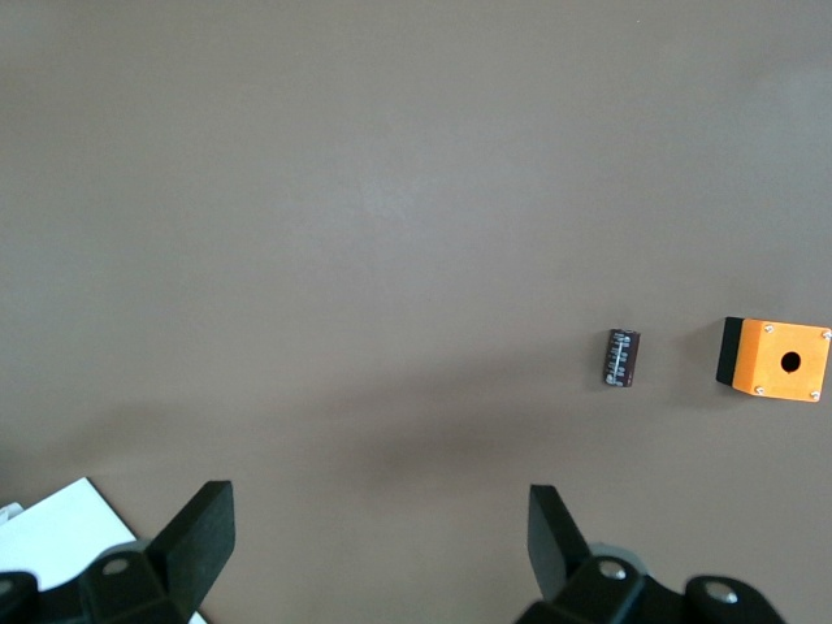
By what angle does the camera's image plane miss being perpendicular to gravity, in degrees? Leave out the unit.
5

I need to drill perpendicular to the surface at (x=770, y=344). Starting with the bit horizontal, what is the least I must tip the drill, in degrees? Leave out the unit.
83

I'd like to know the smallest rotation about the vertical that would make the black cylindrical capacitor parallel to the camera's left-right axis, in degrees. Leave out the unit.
83

